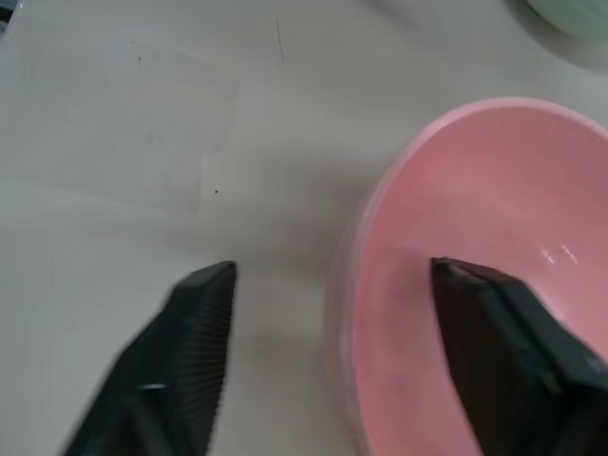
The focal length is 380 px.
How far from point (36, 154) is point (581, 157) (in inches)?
7.09

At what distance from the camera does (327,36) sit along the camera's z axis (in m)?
0.164

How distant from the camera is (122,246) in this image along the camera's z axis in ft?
0.413

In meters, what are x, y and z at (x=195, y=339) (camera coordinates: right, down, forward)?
(-0.019, 0.020, 0.067)

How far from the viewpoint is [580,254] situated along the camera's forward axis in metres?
0.144

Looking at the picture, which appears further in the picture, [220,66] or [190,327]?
[220,66]

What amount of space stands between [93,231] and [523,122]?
5.54 inches

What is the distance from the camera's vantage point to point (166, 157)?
13.6 cm

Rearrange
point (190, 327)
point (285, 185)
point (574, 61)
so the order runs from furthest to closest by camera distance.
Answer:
point (574, 61)
point (285, 185)
point (190, 327)

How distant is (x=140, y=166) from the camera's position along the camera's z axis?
0.132 meters

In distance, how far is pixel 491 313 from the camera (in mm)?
69

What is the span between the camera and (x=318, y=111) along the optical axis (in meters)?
0.157

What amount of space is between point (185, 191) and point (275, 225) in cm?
3.5

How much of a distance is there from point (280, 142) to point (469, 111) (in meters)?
0.072

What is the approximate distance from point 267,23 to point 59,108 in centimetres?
8.7

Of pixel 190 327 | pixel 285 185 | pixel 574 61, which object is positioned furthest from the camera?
pixel 574 61

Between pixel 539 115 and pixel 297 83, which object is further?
pixel 297 83

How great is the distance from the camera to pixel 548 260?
0.482ft

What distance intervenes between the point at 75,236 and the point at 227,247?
49mm

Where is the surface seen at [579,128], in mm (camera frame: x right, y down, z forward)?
(88, -31, 117)

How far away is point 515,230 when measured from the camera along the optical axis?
5.45 inches

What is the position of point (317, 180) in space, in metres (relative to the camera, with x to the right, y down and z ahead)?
(0.007, -0.019, 0.150)
